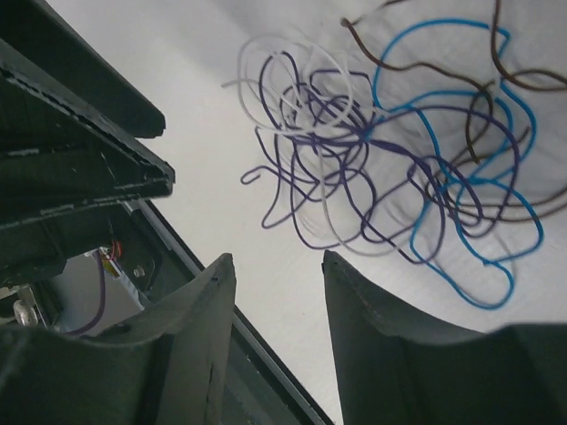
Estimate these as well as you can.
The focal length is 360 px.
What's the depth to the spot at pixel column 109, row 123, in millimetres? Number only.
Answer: 122
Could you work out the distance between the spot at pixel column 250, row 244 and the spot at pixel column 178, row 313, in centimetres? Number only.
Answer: 20.6
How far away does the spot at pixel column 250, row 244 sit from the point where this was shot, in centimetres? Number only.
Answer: 29.0
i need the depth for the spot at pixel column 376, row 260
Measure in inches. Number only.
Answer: 8.7
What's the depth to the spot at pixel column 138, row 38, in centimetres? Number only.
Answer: 30.2
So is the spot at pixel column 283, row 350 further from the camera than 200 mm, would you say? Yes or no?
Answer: Yes
